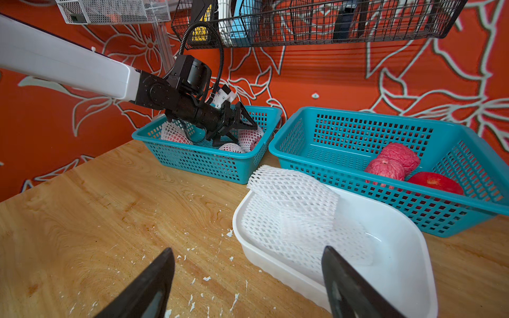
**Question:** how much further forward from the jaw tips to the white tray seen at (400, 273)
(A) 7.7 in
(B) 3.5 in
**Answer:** (B)

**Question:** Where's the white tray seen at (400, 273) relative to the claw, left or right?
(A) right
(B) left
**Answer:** (A)

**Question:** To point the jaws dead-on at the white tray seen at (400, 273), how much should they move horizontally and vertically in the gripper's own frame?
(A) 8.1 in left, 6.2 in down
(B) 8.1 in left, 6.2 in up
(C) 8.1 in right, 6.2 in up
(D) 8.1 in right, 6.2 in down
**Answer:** (D)

